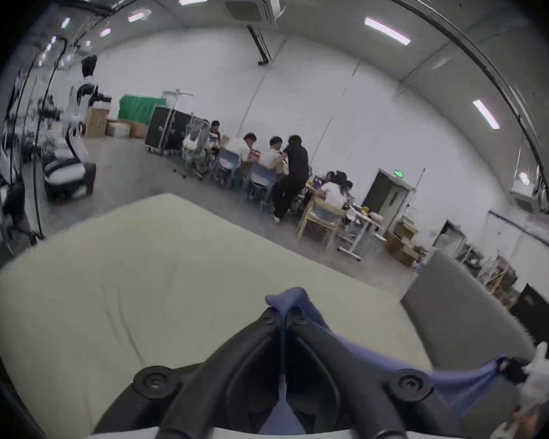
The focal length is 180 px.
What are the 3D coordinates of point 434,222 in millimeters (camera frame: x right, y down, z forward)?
(6006, 13, 5139)

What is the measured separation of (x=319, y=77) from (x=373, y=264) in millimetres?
5638

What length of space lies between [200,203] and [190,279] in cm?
210.8

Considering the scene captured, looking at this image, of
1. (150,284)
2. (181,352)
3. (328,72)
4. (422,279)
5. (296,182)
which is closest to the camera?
(181,352)

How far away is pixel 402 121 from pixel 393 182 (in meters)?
2.22

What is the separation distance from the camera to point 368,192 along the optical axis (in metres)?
5.40

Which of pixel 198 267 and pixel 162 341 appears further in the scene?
pixel 198 267

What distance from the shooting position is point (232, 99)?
5213 millimetres

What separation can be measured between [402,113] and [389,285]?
18.118ft

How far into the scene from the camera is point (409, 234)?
15.995 ft

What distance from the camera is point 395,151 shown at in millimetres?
4836

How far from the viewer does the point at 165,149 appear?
4.23 metres

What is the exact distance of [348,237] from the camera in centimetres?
389.6

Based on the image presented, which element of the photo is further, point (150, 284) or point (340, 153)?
point (340, 153)

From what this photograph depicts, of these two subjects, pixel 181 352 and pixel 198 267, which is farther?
pixel 198 267

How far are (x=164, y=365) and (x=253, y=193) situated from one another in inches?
139.78

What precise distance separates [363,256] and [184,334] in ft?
11.98

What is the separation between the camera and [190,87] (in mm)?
5231

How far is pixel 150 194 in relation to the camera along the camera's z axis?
2131 millimetres

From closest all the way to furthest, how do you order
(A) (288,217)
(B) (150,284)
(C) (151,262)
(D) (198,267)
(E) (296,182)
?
(B) (150,284), (C) (151,262), (D) (198,267), (E) (296,182), (A) (288,217)

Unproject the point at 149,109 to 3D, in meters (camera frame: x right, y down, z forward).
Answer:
(-5.050, -4.469, 5.391)

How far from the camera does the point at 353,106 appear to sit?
4692 mm

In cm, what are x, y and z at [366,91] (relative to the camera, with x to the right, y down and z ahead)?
(286.5, -419.0, 444.1)
